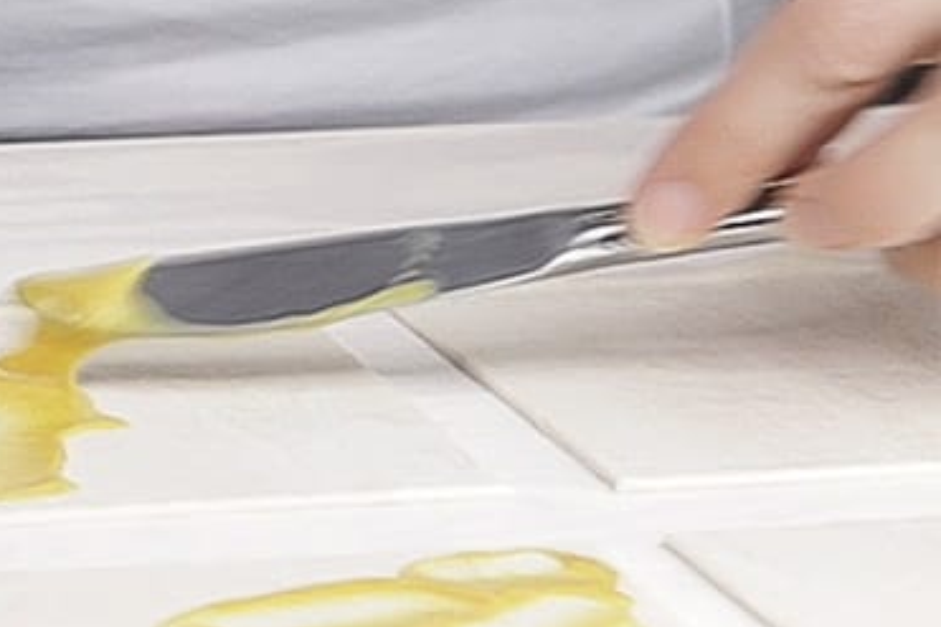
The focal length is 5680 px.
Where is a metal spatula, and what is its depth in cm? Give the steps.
Pixel: (414, 262)
Opposite edges: (135, 298), (779, 217)
Size in the image = sqrt((779 - 135)**2 + (298 - 217)**2) = 649 px
Real size ~ 13.5 cm
Depth = focal length * real size / size in the image = 5680 * 13.5 / 649 = 118.2 cm
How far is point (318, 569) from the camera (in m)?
1.073
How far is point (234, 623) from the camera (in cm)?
104.3
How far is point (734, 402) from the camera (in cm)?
116.5
